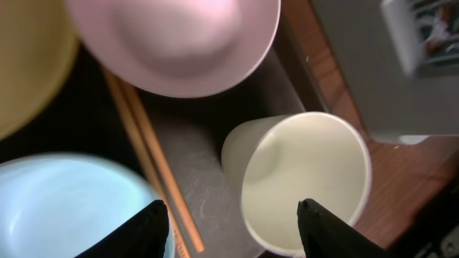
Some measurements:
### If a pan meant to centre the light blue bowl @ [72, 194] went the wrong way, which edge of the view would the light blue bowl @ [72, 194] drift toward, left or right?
Left

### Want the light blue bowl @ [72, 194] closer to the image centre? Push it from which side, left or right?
Left

